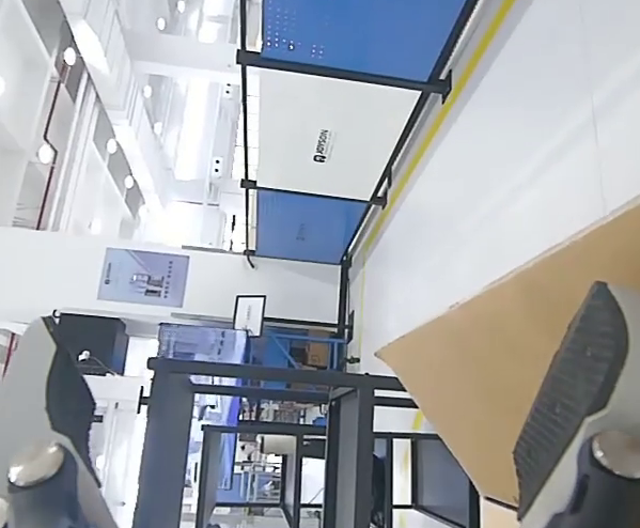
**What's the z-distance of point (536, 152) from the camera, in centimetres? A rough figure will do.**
176 centimetres.

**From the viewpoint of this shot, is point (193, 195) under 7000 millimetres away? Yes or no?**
Yes.

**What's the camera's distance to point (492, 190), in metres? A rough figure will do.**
2.07 metres.

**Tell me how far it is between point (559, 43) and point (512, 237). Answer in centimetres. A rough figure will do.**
69 centimetres.

